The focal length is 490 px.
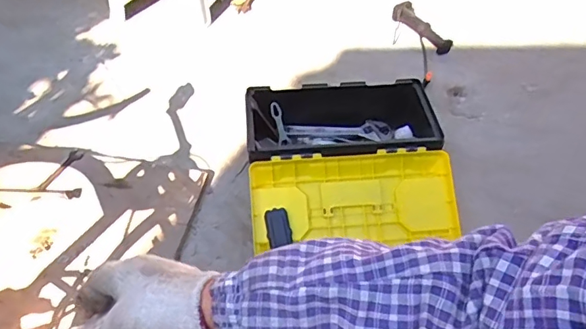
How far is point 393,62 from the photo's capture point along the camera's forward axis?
4.807 feet

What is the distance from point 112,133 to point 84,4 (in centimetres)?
64.5

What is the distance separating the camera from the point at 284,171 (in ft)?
3.436

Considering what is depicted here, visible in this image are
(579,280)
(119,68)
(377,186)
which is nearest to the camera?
(579,280)

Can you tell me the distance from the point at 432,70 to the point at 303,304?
1.231 metres

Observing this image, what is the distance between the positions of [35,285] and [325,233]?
593mm

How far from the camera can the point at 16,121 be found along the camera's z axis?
1.288 metres

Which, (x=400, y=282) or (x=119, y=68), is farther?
(x=119, y=68)

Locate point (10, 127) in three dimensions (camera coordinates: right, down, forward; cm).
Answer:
(-74.0, -9.7, 127.0)

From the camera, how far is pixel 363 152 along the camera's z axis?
106.0cm

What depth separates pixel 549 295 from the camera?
0.271 m

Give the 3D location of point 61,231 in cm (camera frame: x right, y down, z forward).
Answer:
(-49.4, 14.4, 103.6)

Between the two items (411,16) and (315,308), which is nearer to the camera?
(315,308)

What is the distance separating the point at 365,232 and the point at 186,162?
485 millimetres

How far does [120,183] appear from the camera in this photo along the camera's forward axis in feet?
3.696

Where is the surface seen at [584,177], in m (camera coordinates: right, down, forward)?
(0.799, 0.035, 1.332)

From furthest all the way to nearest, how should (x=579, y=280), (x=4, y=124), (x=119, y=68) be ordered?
1. (x=119, y=68)
2. (x=4, y=124)
3. (x=579, y=280)

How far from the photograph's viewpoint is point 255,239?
1021 mm

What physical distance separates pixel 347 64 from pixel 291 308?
1.237 meters

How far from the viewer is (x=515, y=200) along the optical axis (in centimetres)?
123.9

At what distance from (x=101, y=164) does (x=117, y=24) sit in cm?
65.3

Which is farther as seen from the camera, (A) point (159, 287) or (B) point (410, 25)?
(B) point (410, 25)

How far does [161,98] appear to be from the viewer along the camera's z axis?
1.378 meters
